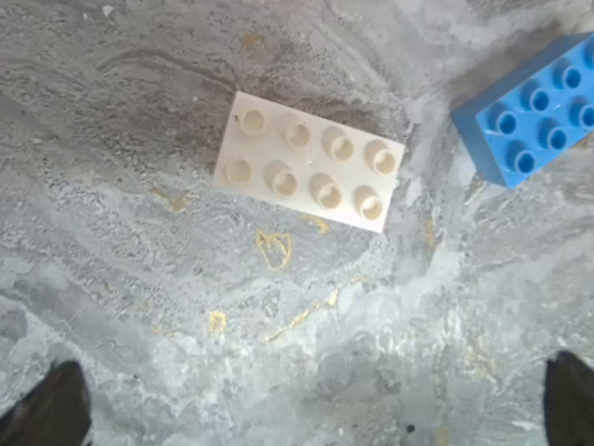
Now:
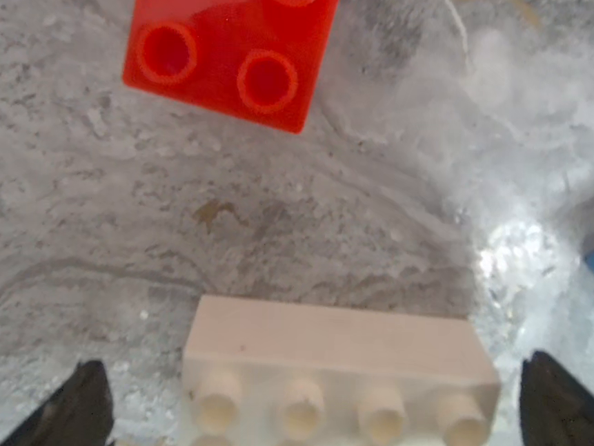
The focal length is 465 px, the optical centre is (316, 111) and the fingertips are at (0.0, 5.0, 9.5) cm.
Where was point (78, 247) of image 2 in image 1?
[165, 44]
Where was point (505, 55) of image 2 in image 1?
out of view
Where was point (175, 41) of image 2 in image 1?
out of view
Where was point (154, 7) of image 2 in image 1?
out of view
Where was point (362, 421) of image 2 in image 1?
[331, 145]
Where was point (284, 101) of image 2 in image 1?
out of view
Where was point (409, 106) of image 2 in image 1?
[368, 3]
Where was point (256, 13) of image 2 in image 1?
out of view
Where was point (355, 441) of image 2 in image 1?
[325, 161]
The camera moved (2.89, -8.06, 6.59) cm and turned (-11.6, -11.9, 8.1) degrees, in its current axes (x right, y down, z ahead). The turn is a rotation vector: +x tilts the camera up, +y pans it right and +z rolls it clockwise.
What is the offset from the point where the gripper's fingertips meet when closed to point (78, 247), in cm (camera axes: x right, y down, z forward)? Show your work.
Same point in image 1: (165, 44)
Lens distortion: small
With the camera's turn undone = (165, 44) rotated by (11.6, 11.9, -8.1) degrees = (248, -35)
Disparity in y = -35 − 247 = -282 px
Pixels from centre = -35 − 111 = -146 px
Depth = (focal length × move down − pixels from centre × move ahead) ÷ disparity = (465 × (-8.06) − (-146) × 6.59) ÷ (-282) = (-3747.9 − (-962.14)) ÷ (-282) = -2785.76 ÷ (-282) = 9.9 cm
Right of the camera ≈ -5.1 cm
Down from the camera ≈ 2.7 cm
From the fingertips = (right, down, depth) − fingertips = (-5.1, 2.7, 9.9) − (0.0, 5.0, 9.5) = (-5.1, -2.3, 0.4) cm
Is that point where the fingertips would close? no
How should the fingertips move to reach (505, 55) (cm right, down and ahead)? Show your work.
Same point in image 1: out of view, so can't triangulate
Depth by eye ≈ 10.0 cm
Right of the camera = (x − centre x) × depth ÷ focal length = (505 − 316) × 10.0 ÷ 465 = 4.1 cm
Down from the camera = (y − centre y) × depth ÷ focal length = (55 − 111) × 10.0 ÷ 465 = -1.2 cm
From the fingertips = (right, down, depth) − fingertips = (4.1, -1.2, 10.0) − (0.0, 5.0, 9.5) = (4.1, -6.2, 0.5) cm
Is that point where the fingertips would close? no
